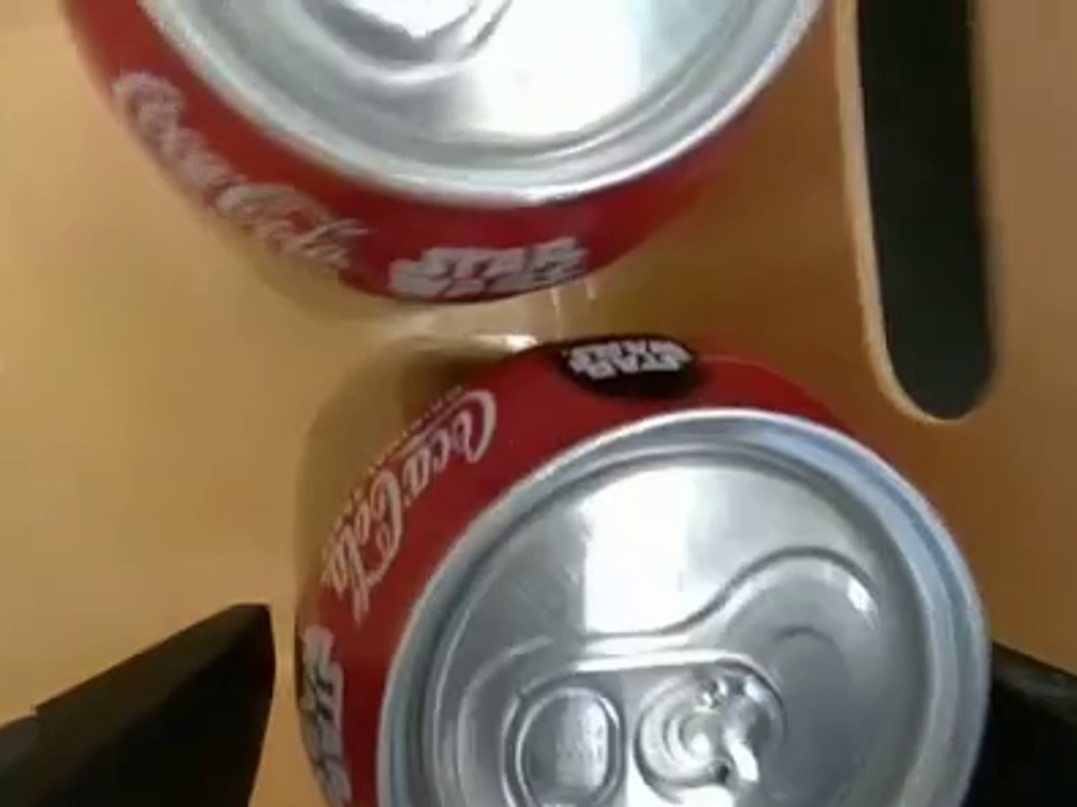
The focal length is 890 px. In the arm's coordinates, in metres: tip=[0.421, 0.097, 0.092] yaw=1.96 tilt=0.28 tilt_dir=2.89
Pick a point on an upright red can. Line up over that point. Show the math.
Upright red can: pixel (647, 737)
Where the gripper would land: (567, 647)
Error right in the picture ≈ -0.003 m
Error up in the picture ≈ 0.003 m
Picture right, in the arm's axes = (cos(yaw), sin(yaw)) = (cos(1.96), sin(1.96)) = (-0.379, 0.925)
Picture up, in the arm's axes = (-sin(yaw), cos(yaw)) = (-0.925, -0.379)
Move = error right × picture right + error up × picture up = -0.003 × (-0.379, 0.925) + 0.003 × (-0.925, -0.379) = (-0.002, -0.004) m
New position = tip + move = (0.421, 0.097) + (-0.002, -0.004) = (0.419, 0.093) m
Distance to move = √((-0.002)² + (-0.004)²) = 0.004 m
Lined up before the move (within 0.02 m)? 0.004 < 0.02, so yes
